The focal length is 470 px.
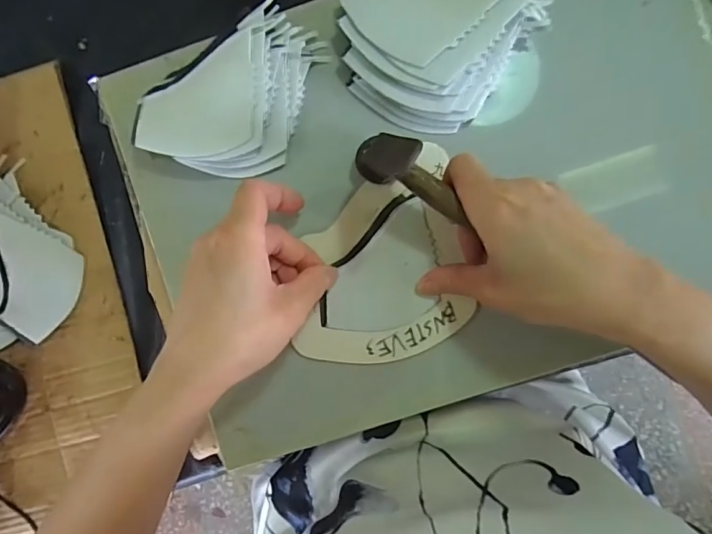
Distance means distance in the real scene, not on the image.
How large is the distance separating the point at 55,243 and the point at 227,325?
0.699ft

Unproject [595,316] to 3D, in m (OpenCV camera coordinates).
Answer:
(0.118, 0.025, 0.236)

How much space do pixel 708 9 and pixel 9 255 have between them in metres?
0.52

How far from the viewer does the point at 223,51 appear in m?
0.31

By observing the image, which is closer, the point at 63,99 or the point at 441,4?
the point at 441,4

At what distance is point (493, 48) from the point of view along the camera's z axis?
0.991 feet

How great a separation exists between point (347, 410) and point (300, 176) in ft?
0.54

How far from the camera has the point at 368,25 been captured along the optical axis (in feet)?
0.99

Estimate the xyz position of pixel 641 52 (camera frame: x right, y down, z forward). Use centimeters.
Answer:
(19.1, -14.3, 33.3)

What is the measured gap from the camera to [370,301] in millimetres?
315

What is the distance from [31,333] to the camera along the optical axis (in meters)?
0.35

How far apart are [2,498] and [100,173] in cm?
27.1

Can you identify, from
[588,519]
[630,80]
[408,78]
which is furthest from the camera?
[630,80]

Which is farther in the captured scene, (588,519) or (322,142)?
(322,142)

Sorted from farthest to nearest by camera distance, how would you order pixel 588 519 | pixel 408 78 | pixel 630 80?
pixel 630 80 > pixel 408 78 > pixel 588 519

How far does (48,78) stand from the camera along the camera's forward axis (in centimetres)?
36.2

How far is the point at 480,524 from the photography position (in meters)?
0.23

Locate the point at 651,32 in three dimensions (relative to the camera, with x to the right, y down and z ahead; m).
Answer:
(0.195, -0.155, 0.330)

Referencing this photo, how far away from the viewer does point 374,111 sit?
1.061 feet

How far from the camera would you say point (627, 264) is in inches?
9.22

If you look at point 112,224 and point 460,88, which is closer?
point 460,88

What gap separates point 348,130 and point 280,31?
0.08m

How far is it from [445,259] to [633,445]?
9.73 inches
